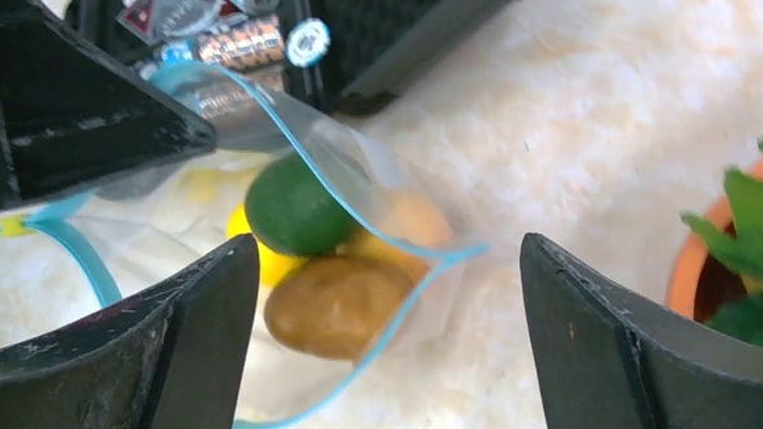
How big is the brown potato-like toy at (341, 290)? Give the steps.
Physical size: about 6.0 cm
Opposite edges: (298, 349), (366, 258)
Size in pixels = sqrt((366 - 298)^2 + (349 - 258)^2) = 114 px
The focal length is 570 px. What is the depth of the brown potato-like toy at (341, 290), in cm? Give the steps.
Depth = focal length * physical size / size in pixels = 570 * 6.0 / 114 = 30.0 cm
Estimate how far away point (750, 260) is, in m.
0.206
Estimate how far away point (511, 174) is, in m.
0.436
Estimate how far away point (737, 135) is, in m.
0.416
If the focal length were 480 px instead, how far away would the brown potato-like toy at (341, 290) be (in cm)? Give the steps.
Depth = focal length * physical size / size in pixels = 480 * 6.0 / 114 = 25.3 cm
